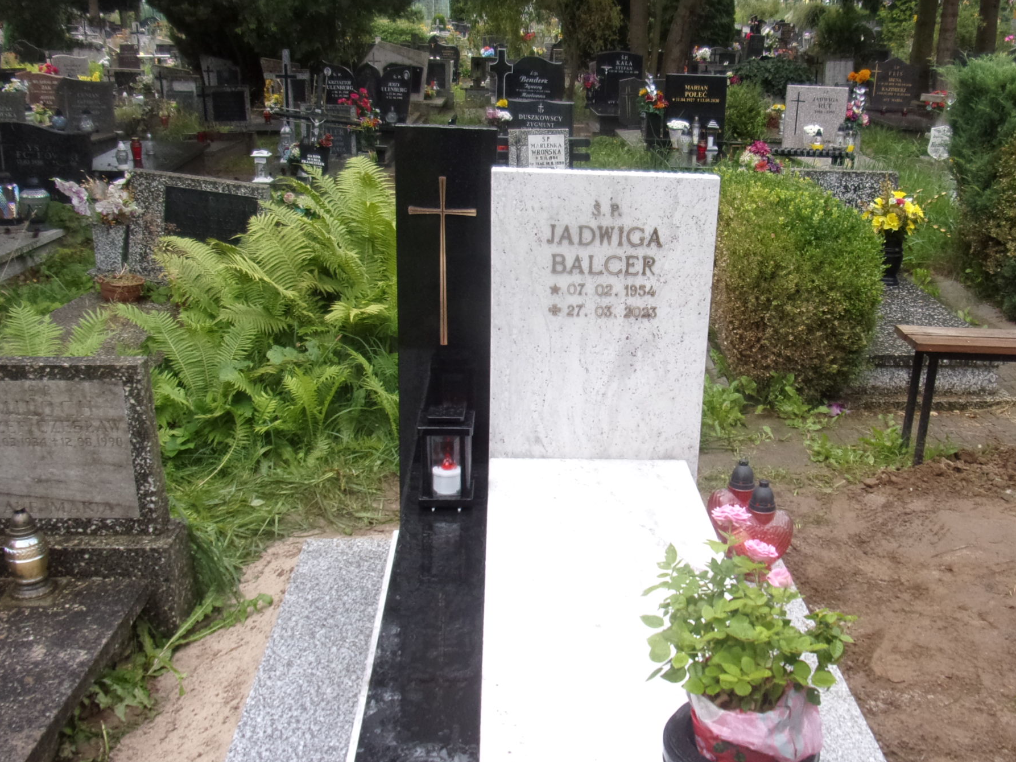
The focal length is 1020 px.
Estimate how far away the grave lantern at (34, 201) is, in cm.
530.0
